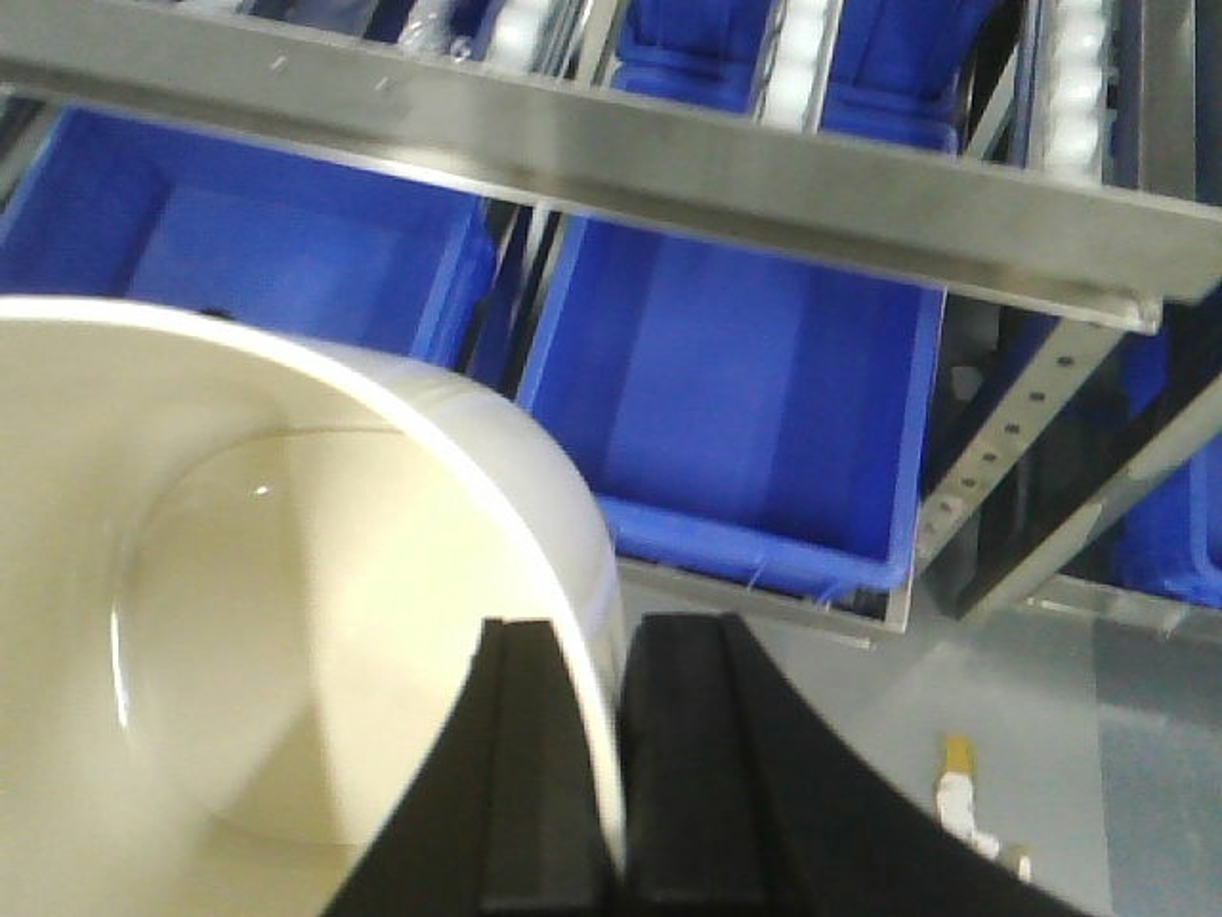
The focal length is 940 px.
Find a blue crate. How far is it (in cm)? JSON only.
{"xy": [736, 396], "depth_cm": 89.5}
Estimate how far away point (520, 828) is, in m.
0.077
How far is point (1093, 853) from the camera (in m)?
1.063
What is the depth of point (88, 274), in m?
0.999
